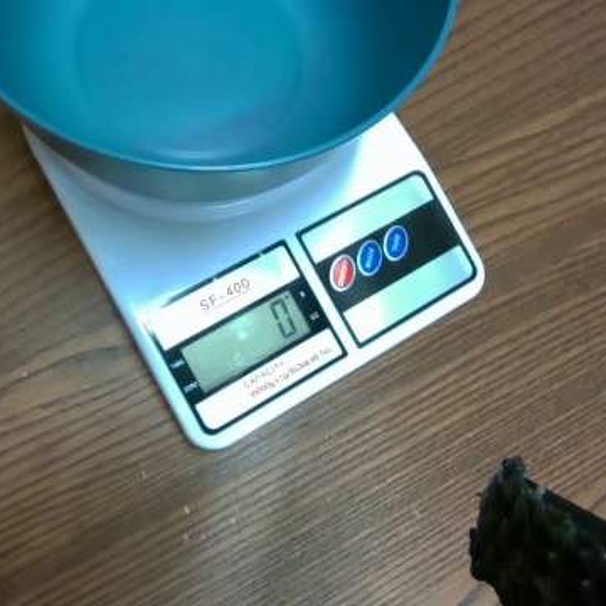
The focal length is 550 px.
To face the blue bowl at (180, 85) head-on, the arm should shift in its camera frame up.
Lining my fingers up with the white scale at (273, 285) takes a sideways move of 19 mm right.
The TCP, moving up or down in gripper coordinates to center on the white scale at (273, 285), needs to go 21 mm down.
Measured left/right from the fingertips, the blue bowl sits 19 mm left.
